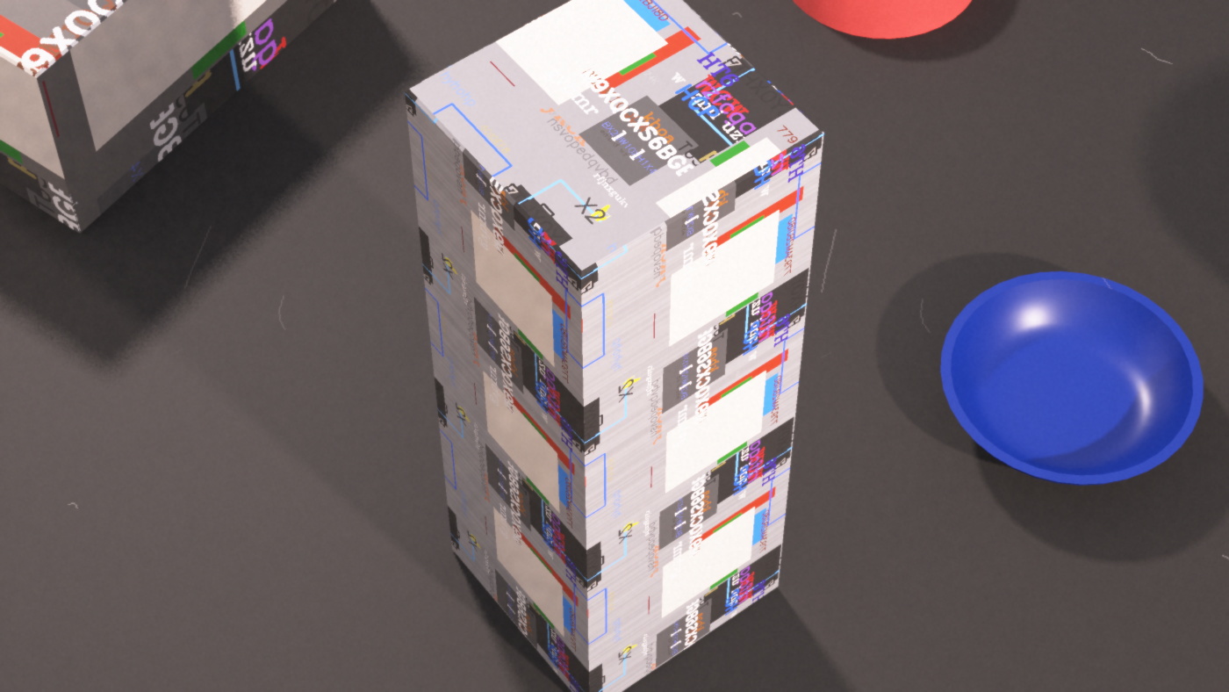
How wide does the bowl measure? Answer in millimetres. I'd estimate 76 millimetres.
